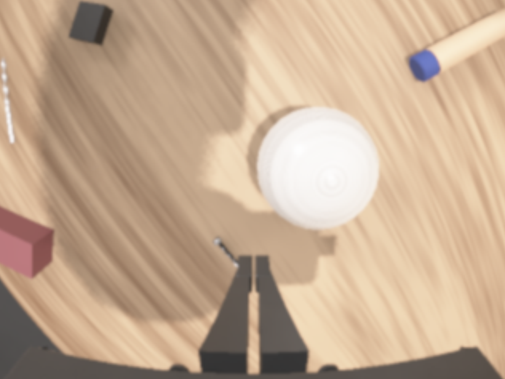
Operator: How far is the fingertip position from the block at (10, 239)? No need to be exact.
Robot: Roughly 149 millimetres.
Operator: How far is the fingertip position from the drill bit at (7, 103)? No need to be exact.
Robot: Roughly 182 millimetres.
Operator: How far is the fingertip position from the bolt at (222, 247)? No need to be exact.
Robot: Roughly 40 millimetres.
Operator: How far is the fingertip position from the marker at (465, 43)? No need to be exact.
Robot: Roughly 166 millimetres.
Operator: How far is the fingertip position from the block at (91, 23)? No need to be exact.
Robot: Roughly 151 millimetres.
